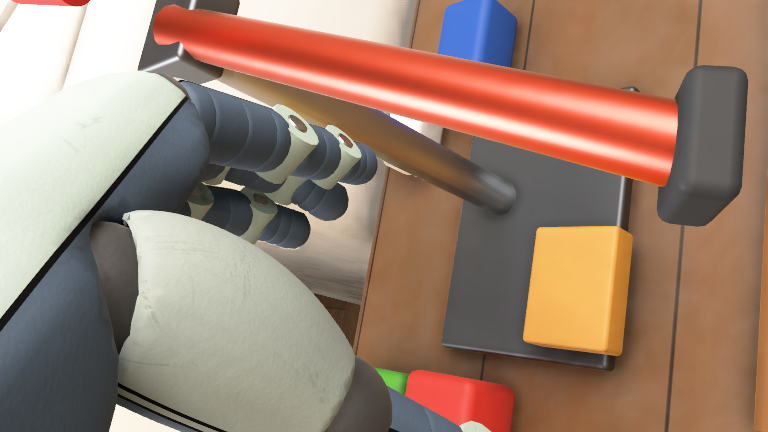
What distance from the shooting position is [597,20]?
0.521 meters

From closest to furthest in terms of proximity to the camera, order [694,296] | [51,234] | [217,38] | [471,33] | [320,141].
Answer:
[51,234], [320,141], [217,38], [694,296], [471,33]

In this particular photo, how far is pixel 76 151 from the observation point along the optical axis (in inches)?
3.31

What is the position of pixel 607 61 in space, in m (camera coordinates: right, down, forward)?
(0.170, -0.117, 0.504)

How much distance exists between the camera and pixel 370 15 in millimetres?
662

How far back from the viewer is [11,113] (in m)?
0.530

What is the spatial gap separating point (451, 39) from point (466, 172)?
5.80 inches

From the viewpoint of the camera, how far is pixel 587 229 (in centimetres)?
43.3

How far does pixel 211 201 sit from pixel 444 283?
1.323ft

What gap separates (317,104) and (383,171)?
0.982 feet

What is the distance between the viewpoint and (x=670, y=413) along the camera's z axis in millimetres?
404

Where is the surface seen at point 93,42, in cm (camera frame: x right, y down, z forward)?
(-21.1, -12.6, 48.2)

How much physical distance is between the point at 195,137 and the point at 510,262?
41.4 cm

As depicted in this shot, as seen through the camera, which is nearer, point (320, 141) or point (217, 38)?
point (320, 141)

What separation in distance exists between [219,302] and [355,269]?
783 mm

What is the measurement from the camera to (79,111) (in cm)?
9.2

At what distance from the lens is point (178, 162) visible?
0.100 meters

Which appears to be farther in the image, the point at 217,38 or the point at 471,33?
the point at 471,33

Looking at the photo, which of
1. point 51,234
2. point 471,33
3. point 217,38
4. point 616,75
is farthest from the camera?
point 471,33

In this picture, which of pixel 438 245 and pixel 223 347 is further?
pixel 438 245

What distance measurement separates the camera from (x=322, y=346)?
3.49 inches

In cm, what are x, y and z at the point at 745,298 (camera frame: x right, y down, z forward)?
(21.4, 4.9, 39.3)
